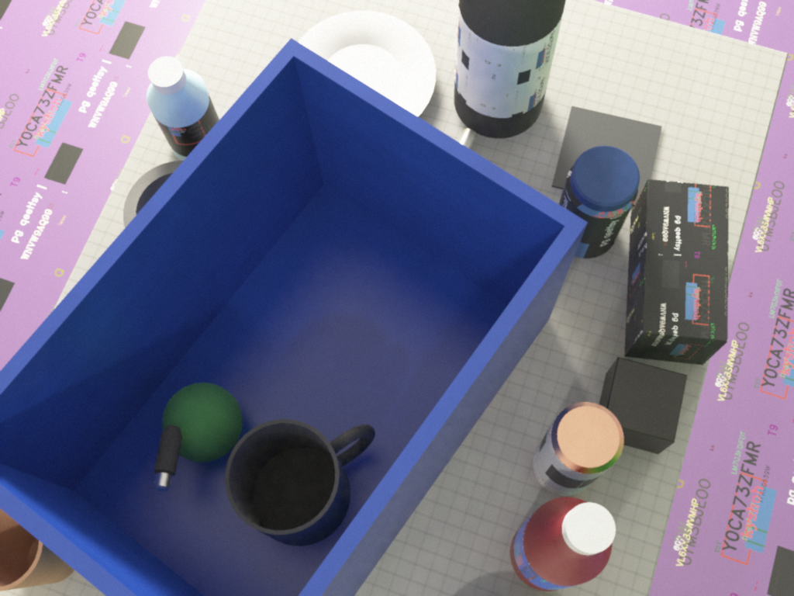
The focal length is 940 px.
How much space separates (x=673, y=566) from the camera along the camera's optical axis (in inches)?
54.62

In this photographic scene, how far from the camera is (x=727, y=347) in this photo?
149.2 cm

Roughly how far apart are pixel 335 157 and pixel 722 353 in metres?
0.899

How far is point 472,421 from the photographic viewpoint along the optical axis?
788mm

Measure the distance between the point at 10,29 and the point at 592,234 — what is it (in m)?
1.338

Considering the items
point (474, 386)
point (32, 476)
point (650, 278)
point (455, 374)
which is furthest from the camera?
point (455, 374)

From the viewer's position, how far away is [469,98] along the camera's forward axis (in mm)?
874

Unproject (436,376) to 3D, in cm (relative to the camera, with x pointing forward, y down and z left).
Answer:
(84.0, 7.0, -3.6)

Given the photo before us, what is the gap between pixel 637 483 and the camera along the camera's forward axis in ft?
2.649

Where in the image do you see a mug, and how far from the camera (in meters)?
(293,479), 0.811 meters

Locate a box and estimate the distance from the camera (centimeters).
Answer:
[678, 272], 78.9 centimeters

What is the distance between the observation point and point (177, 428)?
76.0cm

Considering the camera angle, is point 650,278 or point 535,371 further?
point 535,371

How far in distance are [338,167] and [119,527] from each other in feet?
1.194

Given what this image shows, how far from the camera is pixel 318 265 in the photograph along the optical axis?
878 mm

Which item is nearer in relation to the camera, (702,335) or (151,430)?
(702,335)

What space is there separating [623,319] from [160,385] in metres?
0.420

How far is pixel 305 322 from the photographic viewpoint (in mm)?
861

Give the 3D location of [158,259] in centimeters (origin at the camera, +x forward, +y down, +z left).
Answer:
(70.4, -2.9, 17.8)
